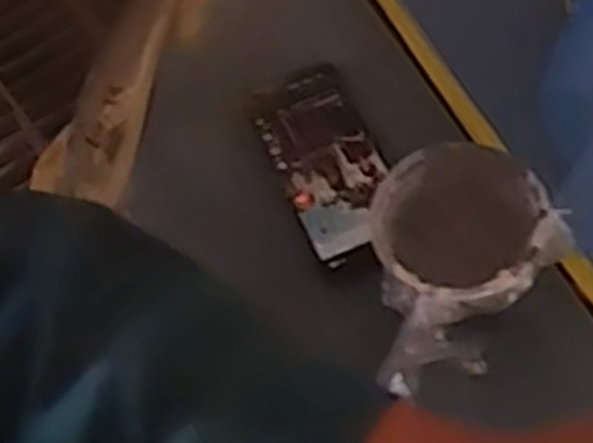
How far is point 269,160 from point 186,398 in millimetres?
355

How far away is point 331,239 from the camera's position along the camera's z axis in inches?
26.90

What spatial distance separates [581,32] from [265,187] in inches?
9.21

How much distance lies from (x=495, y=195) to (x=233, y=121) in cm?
23.9

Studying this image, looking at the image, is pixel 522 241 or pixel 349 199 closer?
pixel 522 241

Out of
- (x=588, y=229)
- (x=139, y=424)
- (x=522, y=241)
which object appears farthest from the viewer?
(x=588, y=229)

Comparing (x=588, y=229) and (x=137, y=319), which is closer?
(x=137, y=319)

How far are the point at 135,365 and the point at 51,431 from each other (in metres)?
0.040

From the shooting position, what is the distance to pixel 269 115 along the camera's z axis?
0.734 metres

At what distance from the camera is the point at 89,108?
821mm

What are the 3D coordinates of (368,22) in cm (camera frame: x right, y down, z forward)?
(5.5, -15.1, 78.0)

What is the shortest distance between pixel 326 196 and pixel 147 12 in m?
0.265

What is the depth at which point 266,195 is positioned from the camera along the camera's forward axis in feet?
2.327

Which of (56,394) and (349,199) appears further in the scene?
(349,199)

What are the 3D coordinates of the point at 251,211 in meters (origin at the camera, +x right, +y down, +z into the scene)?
(-0.031, -0.007, 0.705)

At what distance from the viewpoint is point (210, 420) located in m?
0.382

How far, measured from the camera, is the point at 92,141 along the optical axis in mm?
825

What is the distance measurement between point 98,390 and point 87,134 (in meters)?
0.463

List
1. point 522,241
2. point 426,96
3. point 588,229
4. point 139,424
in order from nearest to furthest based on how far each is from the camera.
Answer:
point 139,424 < point 522,241 < point 588,229 < point 426,96

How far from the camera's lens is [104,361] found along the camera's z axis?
1.268ft

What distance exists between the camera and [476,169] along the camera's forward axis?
58.0 cm

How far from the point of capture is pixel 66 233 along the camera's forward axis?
418 millimetres

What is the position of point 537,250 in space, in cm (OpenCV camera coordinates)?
(12.7, 1.5, 55.0)
